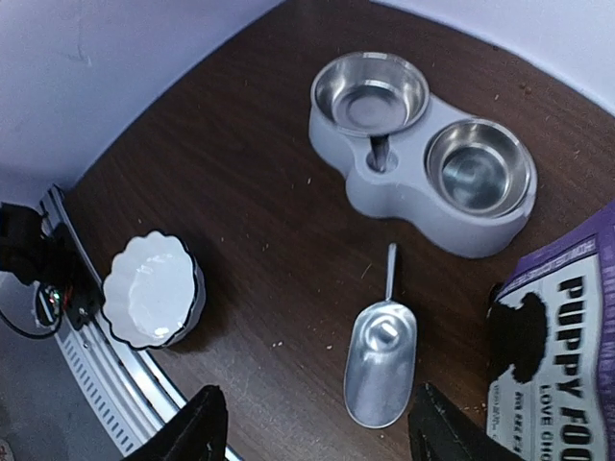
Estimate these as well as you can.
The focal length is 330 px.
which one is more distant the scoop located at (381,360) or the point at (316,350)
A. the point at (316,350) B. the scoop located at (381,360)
A

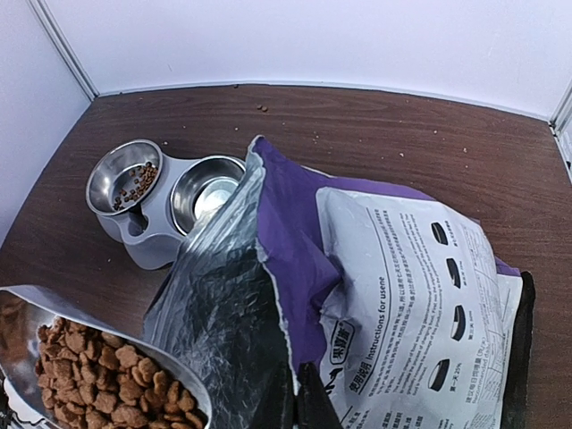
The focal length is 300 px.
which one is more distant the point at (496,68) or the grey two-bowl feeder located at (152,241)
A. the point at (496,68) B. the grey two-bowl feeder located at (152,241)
A

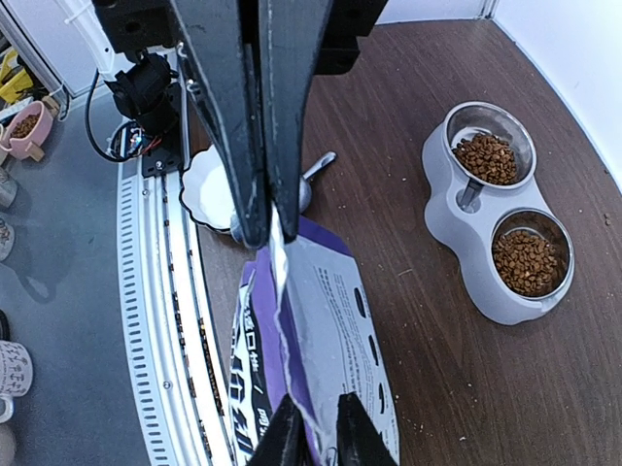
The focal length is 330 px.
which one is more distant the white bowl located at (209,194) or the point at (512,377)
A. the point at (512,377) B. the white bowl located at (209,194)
B

